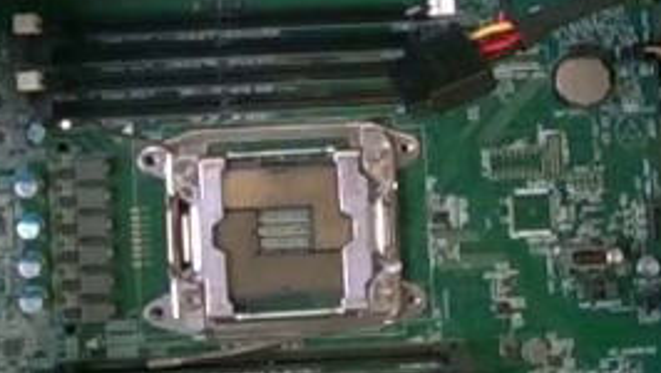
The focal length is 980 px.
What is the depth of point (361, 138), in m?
0.362
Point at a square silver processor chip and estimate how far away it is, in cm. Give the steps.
Pixel: (284, 207)
Endpoints: (168, 237), (397, 225)
Apparent size = √((397 − 168)² + (237 − 225)²) = 229 px
Real size ≈ 8.4 cm
Distance = focal length × real size ÷ apparent size = 980 × 8.4 ÷ 229 = 35.9 cm
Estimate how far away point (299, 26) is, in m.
0.364
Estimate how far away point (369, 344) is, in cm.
36.0
